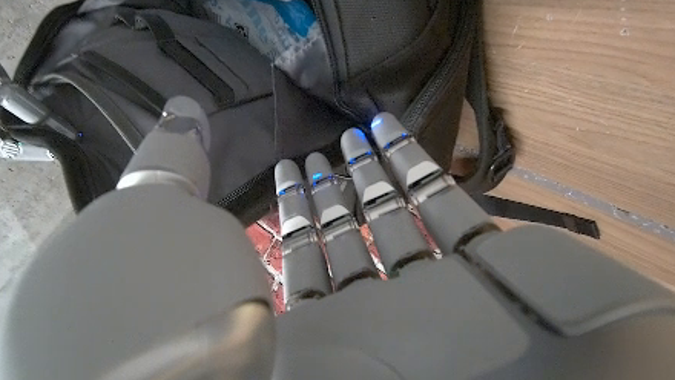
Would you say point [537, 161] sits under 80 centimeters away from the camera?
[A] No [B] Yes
[B]
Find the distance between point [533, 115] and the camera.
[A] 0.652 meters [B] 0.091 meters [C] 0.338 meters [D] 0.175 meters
[C]
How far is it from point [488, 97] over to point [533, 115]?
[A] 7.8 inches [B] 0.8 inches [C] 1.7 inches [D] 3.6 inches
[C]
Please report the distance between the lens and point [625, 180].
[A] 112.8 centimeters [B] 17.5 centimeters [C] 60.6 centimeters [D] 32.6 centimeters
[D]
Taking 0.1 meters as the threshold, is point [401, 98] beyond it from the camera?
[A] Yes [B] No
[A]
